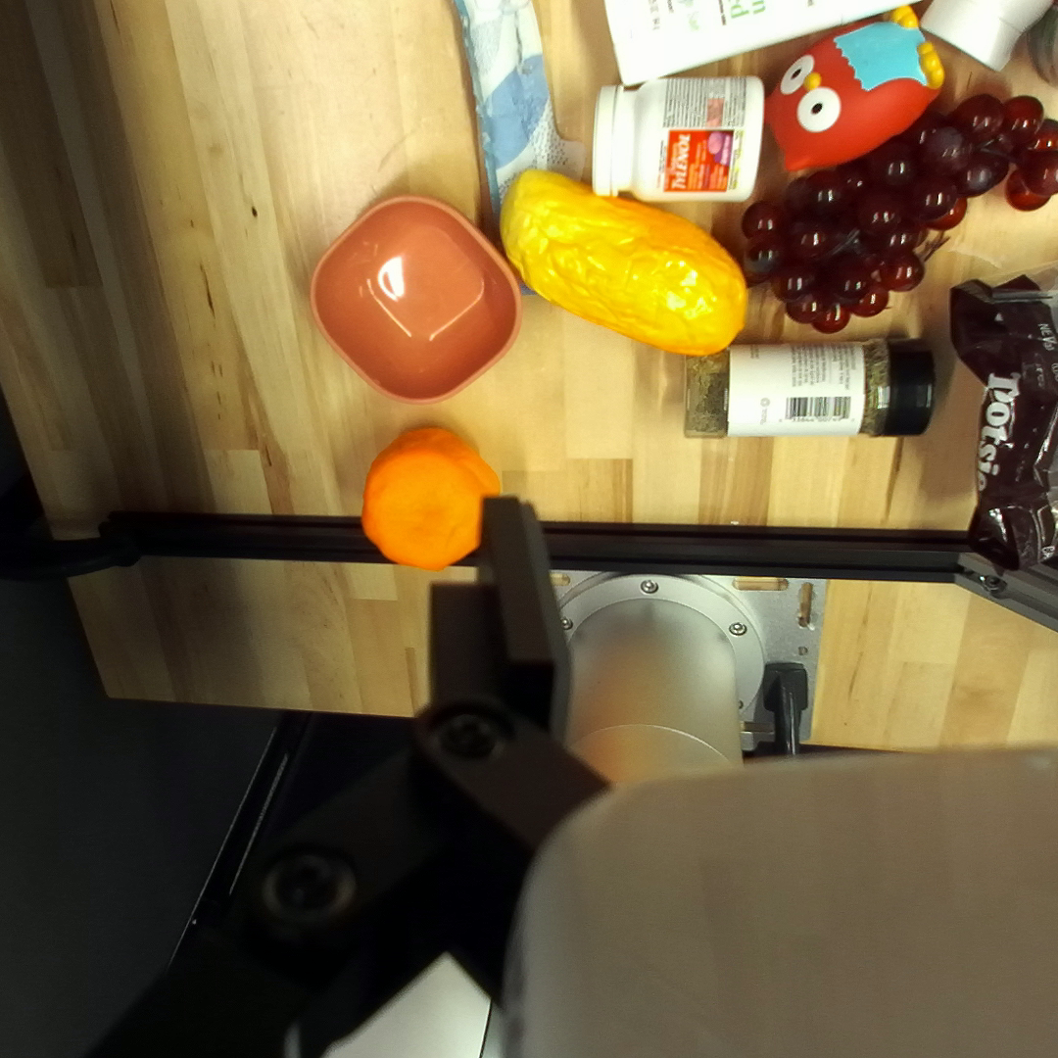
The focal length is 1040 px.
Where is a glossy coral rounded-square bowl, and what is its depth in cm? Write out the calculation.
Position in the image: (419, 294)
Endpoints: (346, 229), (487, 370)
Size in the image = √((487 − 346)² + (370 − 229)²) = 199 px
True size ≈ 9.6 cm
Distance = focal length × true size / size in the image = 1040 × 9.6 / 199 = 50.2 cm
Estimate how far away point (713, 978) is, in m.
0.07
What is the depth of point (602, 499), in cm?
57.1
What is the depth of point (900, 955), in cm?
6.4
